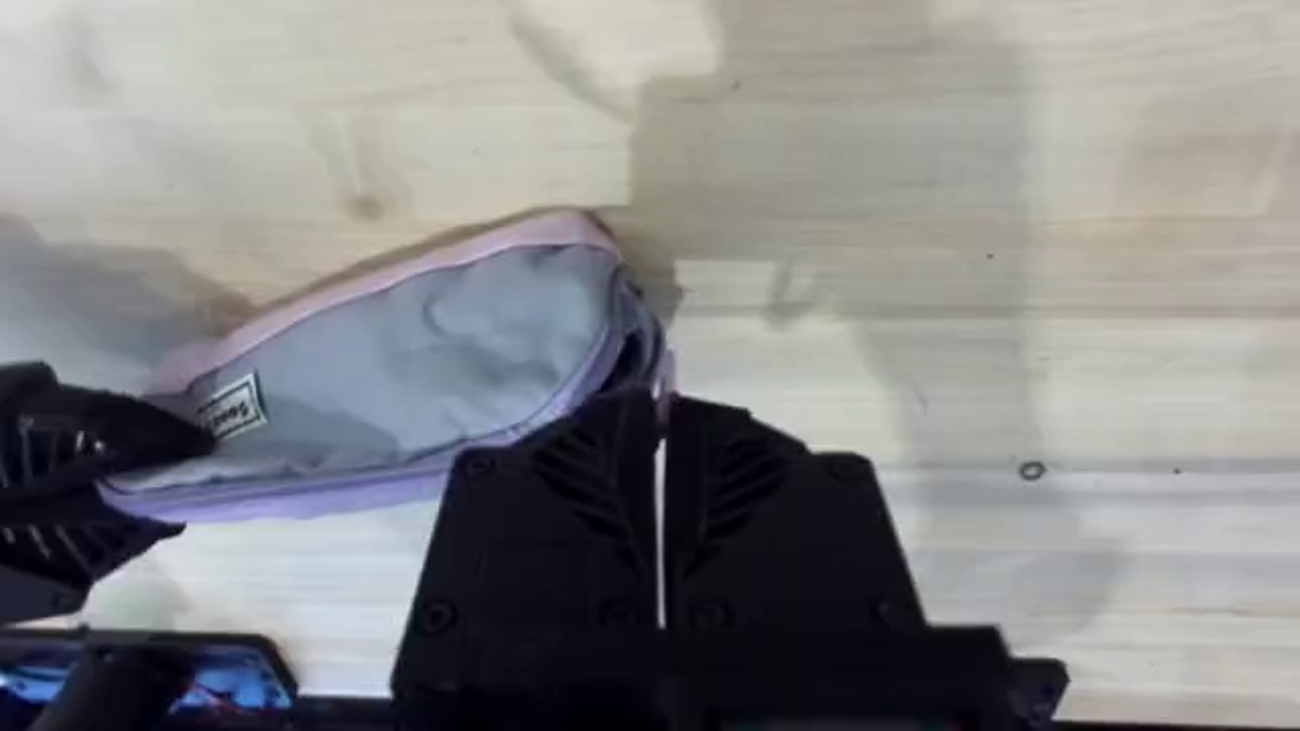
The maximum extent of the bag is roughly 0.206 metres.
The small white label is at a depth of 0.288 metres.
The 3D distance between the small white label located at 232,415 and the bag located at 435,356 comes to 0.093 metres.
